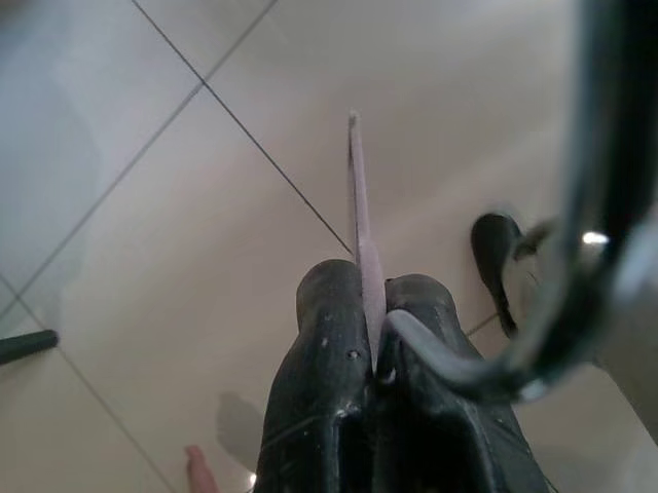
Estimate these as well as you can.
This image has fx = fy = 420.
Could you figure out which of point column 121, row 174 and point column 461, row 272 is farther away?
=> point column 121, row 174
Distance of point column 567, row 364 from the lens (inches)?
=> around 4.4 inches
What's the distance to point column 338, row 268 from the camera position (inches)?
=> around 3.6 inches
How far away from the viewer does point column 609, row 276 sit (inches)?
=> around 3.6 inches
